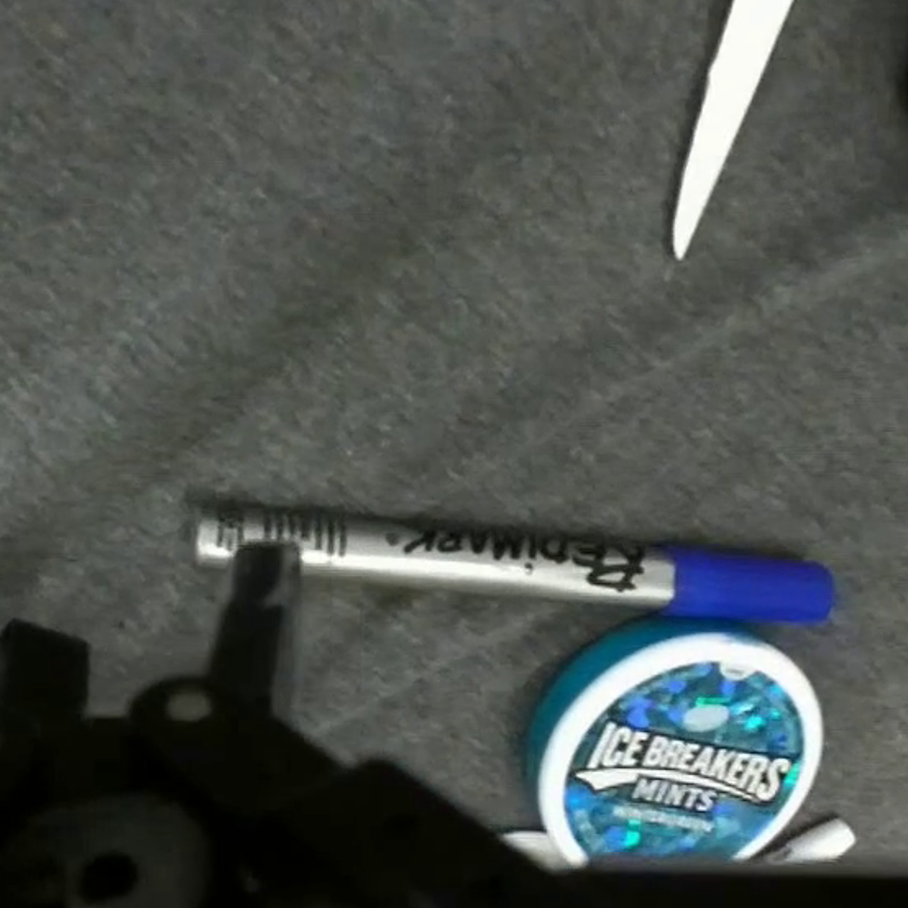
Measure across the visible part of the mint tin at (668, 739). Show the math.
Actual size: about 7.9 cm
Opposite edges: (522, 743), (821, 736)
Size in the image = sqrt((821 - 522)^2 + (743 - 736)^2) = 299 px
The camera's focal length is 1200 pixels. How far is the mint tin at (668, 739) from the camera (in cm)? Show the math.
Depth = focal length * actual size / size in the image = 1200 * 7.9 / 299 = 31.7 cm
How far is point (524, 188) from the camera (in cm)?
26.3
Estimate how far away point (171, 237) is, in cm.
25.1
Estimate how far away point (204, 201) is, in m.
0.249
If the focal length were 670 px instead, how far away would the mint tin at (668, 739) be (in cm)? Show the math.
Depth = focal length * actual size / size in the image = 670 * 7.9 / 299 = 17.7 cm
